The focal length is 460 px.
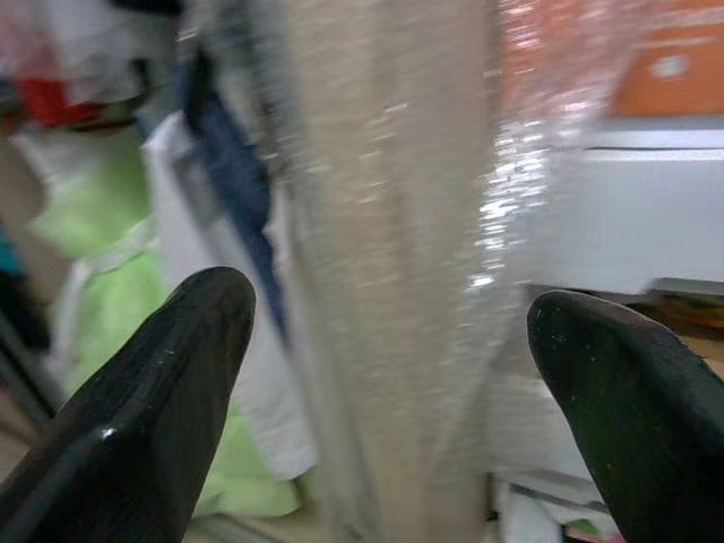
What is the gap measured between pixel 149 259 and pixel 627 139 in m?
0.662

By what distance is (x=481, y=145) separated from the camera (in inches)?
12.19

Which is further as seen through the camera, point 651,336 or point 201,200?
point 201,200

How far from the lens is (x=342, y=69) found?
191 mm

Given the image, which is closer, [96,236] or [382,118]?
[382,118]

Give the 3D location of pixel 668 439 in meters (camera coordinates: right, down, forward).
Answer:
(0.041, 0.023, 0.061)

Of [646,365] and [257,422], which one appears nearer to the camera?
[646,365]

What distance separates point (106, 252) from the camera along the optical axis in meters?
0.709

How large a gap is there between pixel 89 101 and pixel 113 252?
11.64 inches

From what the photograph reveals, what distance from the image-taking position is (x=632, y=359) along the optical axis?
2.67 inches

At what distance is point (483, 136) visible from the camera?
312mm

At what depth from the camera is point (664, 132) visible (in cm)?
38.1

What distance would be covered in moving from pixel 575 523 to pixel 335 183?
0.793 meters

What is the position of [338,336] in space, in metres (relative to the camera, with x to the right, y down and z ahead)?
(-0.015, 0.037, 0.261)

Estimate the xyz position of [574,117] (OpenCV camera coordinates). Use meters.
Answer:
(0.147, -0.109, 0.322)

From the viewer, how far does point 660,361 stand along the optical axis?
0.214 feet

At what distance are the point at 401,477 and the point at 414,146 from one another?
0.759 feet

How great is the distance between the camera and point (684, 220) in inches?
15.09

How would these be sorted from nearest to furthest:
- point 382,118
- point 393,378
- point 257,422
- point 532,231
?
point 382,118 < point 393,378 < point 532,231 < point 257,422

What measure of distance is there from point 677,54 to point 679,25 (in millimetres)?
20

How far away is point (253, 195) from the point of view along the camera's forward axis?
1.218 ft

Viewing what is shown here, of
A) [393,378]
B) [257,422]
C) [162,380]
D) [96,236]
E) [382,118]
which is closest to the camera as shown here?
[162,380]

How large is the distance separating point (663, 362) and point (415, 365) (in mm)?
221
